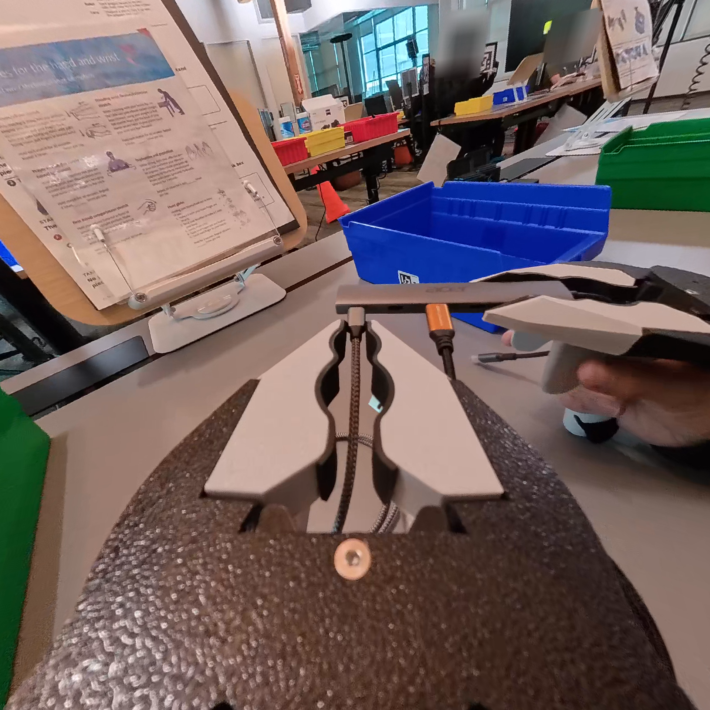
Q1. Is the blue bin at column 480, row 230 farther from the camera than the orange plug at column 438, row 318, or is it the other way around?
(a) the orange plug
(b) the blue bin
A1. (b) the blue bin

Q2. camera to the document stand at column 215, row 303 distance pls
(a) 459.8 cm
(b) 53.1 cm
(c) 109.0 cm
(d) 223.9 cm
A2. (b) 53.1 cm

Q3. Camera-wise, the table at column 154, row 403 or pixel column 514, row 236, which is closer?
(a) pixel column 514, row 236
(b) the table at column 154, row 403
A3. (b) the table at column 154, row 403

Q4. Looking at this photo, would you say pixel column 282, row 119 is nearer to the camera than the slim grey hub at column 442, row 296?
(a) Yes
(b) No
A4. (b) No

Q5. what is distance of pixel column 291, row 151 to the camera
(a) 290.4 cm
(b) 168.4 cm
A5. (b) 168.4 cm

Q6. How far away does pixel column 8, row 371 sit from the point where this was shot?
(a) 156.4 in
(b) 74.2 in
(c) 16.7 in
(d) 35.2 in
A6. (b) 74.2 in

